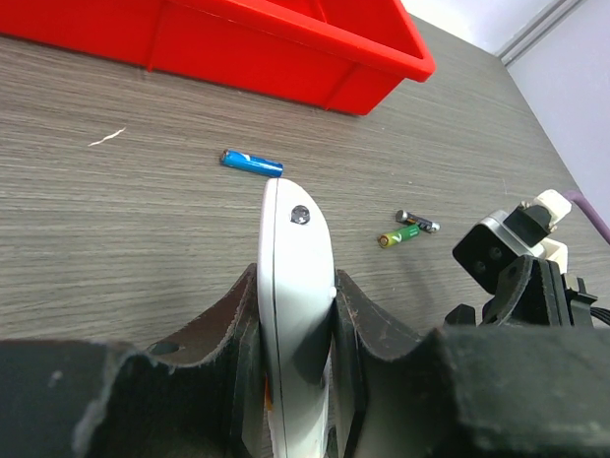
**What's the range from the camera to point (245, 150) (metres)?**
approx. 0.274 m

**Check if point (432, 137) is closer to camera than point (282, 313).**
nope

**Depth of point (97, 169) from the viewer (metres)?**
approx. 0.210 m

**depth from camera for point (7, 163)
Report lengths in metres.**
approx. 0.188 m

